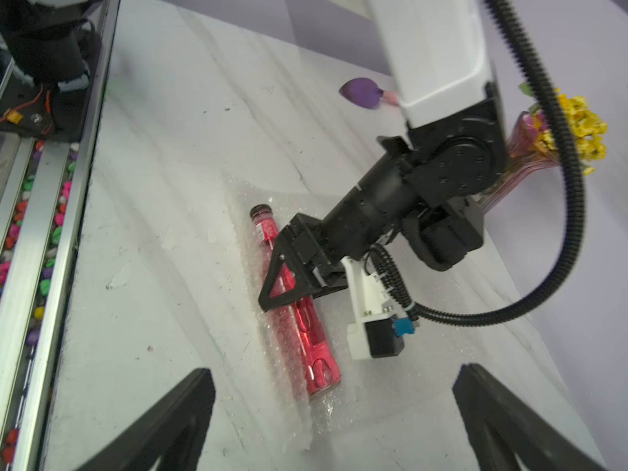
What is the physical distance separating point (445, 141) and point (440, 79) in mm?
40

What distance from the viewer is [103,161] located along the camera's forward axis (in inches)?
13.66

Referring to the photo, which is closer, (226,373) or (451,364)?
(226,373)

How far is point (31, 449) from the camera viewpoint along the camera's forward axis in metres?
0.224

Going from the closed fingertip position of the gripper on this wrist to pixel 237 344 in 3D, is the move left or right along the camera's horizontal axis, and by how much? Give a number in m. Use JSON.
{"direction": "left", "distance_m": 0.092}

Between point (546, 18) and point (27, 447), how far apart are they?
0.932 meters

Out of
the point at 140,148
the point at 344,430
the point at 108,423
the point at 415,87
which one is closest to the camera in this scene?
the point at 415,87

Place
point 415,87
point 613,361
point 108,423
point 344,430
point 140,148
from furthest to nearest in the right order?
1. point 613,361
2. point 140,148
3. point 344,430
4. point 108,423
5. point 415,87

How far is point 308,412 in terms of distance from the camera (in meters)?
0.298

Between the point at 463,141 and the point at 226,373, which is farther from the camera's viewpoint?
the point at 226,373

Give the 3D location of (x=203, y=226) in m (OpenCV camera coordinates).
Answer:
(-0.142, -0.011, 0.354)

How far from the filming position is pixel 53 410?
23.7cm

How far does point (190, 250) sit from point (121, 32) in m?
0.395

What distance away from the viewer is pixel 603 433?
0.423 metres

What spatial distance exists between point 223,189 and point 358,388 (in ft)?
1.014

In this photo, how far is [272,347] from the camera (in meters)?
0.316

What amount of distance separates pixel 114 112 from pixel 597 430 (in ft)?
2.982

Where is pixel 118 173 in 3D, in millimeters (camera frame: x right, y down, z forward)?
(-241, -72, 347)

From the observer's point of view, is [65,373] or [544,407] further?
[544,407]

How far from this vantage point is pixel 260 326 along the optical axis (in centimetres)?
32.2

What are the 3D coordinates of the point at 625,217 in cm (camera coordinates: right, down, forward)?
(52.4, -2.8, 40.2)

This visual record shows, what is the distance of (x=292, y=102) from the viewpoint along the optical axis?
54.7cm

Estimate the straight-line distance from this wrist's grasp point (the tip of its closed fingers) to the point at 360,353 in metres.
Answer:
0.173

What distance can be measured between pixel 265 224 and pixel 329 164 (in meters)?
0.202

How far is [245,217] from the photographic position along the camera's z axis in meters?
0.383

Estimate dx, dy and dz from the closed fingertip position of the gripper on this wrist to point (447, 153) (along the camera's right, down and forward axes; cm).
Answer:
(8.9, -10.4, 8.7)

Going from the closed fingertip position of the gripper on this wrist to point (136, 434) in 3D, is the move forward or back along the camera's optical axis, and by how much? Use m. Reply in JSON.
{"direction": "back", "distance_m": 0.027}
